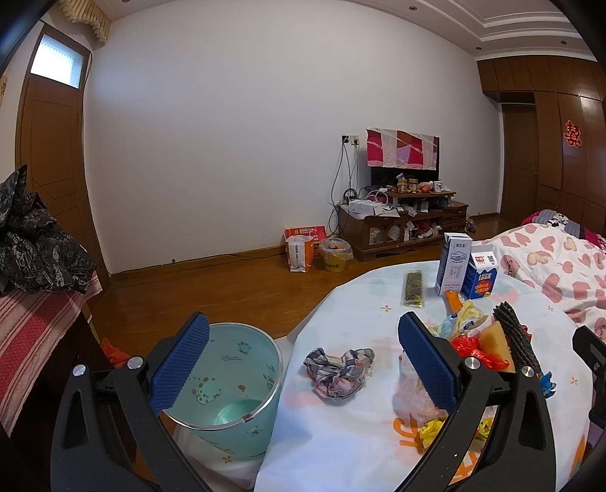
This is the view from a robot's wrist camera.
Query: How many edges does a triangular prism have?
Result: Nine edges
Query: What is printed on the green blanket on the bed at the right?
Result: The blanket is pale with pink and red hearts, not green.
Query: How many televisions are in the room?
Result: One
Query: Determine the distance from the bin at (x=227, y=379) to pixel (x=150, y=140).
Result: Roughly 198.1cm in a straight line.
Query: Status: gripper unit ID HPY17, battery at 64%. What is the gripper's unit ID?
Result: The gripper's unit ID is HPY17.
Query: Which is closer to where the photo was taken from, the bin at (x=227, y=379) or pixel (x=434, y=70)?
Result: The bin at (x=227, y=379), I think.
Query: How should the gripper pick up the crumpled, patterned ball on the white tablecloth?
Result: Close the jaws gently around its middle, since it looks soft and will squash easily.
